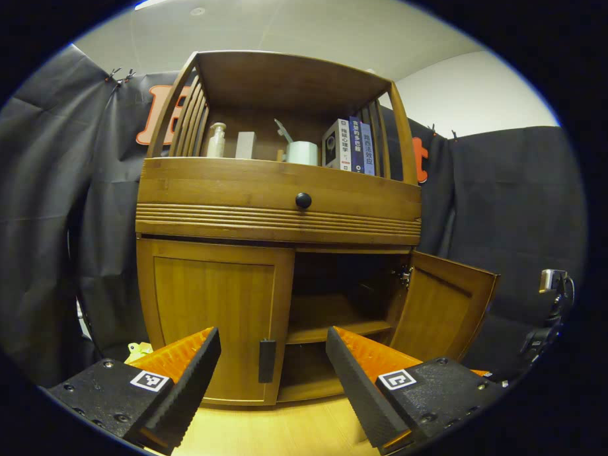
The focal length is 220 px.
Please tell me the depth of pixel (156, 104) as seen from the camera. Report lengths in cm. 52.3 centimetres
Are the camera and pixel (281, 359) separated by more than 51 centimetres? no
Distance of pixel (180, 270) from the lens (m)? 0.277 metres
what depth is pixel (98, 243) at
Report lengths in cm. 42.1 centimetres
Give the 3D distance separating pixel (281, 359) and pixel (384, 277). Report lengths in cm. 30.4 centimetres
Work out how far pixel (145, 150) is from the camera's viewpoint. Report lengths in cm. 53.1 centimetres
